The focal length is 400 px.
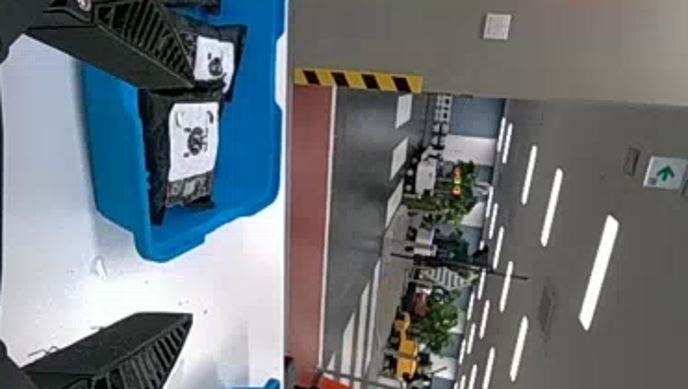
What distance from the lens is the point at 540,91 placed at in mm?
2157

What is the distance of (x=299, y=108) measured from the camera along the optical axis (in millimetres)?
2878

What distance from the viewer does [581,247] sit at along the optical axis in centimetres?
490.1

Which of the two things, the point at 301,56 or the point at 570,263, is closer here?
the point at 301,56

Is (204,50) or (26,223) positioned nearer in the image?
(26,223)

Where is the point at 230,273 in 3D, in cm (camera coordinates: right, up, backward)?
(-16.4, -11.4, -57.7)

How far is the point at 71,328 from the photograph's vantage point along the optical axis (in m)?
0.333

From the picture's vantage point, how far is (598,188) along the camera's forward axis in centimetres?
461.9

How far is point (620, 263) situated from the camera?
3.799 metres

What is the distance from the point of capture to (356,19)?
233.3 centimetres

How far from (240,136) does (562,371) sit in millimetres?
5716

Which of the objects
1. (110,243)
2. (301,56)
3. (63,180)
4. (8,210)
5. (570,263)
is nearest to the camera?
(8,210)

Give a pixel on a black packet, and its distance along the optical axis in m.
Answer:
[191,147], 0.350 m

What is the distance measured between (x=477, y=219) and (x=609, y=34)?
11.094 meters

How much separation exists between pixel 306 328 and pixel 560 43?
295.7 centimetres

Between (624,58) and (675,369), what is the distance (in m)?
2.209

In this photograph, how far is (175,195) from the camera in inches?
13.90

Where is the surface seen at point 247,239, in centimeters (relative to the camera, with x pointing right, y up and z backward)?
(-14.9, -7.0, -61.6)
